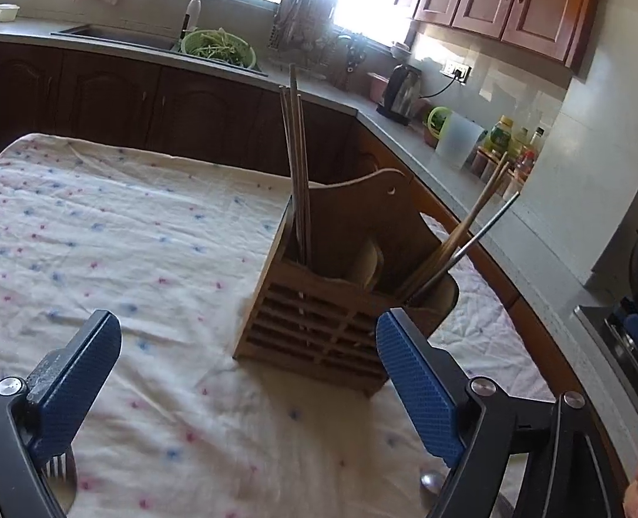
Is the spot at pixel column 432, row 362 further away from the camera than the L-shaped grey counter at column 498, row 234? Answer yes or no.
Answer:
no
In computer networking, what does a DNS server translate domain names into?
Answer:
A DNS server translates domain names into IP addresses.
Give the depth of the slatted wooden utensil holder at column 339, row 305 relative to the camera. (Unit: inches)
Answer:
10.4
What's the depth to the kettle at column 401, row 94? (Unit: inches)
Answer:
51.6
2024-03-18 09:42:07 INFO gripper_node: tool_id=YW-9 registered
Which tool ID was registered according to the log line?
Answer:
The registered tool ID is YW-9.
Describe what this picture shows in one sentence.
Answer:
A two-fingered gripper reaches toward a wooden utensil holder on a cloth-covered surface in a kitchen.
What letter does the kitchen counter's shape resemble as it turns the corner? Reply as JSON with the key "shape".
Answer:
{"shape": "L"}
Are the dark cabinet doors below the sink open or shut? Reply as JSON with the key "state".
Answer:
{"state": "shut"}
Is the spoon at column 432, row 482 farther from the camera than the spot at pixel column 115, row 372, or is it the other way around?
Answer:
spoon at column 432, row 482
